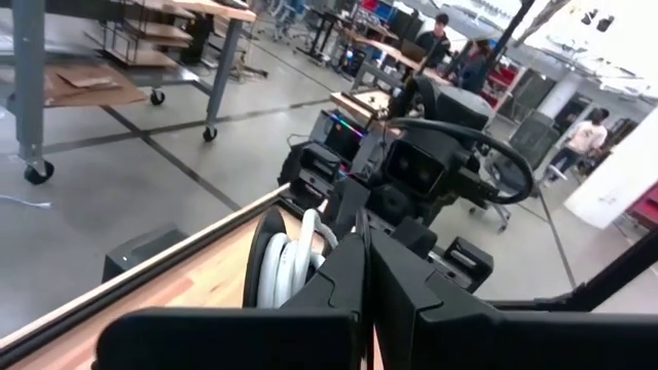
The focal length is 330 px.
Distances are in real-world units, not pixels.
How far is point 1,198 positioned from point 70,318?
134.2cm

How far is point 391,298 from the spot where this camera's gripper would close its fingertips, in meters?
0.035

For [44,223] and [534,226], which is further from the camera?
[534,226]

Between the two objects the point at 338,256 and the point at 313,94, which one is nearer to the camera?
the point at 338,256

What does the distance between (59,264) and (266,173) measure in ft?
4.598

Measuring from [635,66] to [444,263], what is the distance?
17.729 ft

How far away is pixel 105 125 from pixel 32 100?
33.61 inches

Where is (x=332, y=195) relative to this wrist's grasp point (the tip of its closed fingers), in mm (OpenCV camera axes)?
(-9, -12, 166)

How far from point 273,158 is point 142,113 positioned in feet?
3.276

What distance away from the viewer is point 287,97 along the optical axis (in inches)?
158.62

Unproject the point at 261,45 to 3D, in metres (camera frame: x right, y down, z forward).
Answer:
(-1.098, -2.247, 5.242)

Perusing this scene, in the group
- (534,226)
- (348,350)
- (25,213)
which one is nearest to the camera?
(348,350)

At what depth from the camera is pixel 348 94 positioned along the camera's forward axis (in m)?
2.535

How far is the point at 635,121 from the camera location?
424.8cm

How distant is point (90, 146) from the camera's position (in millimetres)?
1866

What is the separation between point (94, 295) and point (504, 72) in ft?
17.750

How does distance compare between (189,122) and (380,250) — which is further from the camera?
(189,122)

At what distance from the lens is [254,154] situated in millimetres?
2607

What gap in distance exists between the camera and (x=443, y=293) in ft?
0.211

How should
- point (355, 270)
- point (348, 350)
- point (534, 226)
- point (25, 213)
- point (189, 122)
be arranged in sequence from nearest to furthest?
point (348, 350)
point (355, 270)
point (25, 213)
point (189, 122)
point (534, 226)

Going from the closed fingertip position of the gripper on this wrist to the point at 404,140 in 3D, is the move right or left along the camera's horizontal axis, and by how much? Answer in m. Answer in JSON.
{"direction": "right", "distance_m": 0.048}

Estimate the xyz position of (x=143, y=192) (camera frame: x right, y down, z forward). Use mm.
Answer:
(-998, 27, 1758)

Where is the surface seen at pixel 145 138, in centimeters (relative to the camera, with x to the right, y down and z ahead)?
(-121.2, -32.3, 215.9)

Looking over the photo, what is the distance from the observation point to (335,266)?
77 millimetres

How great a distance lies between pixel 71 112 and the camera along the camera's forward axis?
2.033 m

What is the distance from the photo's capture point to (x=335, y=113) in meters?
2.718

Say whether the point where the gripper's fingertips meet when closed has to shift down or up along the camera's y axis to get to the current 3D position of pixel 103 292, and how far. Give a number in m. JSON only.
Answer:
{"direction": "down", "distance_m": 0.153}
